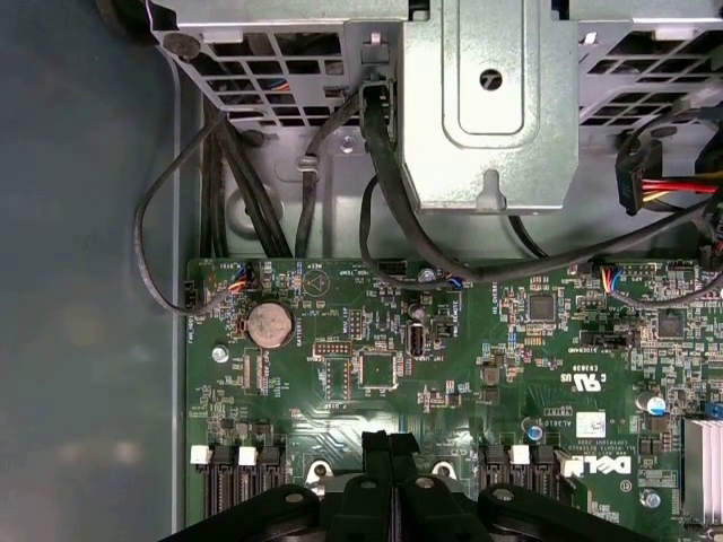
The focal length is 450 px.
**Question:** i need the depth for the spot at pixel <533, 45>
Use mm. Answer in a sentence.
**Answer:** The estimated depth of the spot at pixel <533, 45> from the camera is 122 millimeters.

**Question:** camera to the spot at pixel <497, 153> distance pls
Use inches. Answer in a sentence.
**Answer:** From the viewpoint of this photo, the spot at pixel <497, 153> is 4.8 inches away.

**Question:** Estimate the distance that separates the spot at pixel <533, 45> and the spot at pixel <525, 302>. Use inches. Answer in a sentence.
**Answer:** The straight-line distance between the spot at pixel <533, 45> and the spot at pixel <525, 302> is 4.5 inches.

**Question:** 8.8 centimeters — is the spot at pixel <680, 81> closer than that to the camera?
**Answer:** No.

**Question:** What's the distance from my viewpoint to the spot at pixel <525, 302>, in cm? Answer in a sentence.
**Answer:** The spot at pixel <525, 302> has a depth from the camera of 20.2 centimeters.

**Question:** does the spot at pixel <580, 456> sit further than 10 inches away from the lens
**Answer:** No.

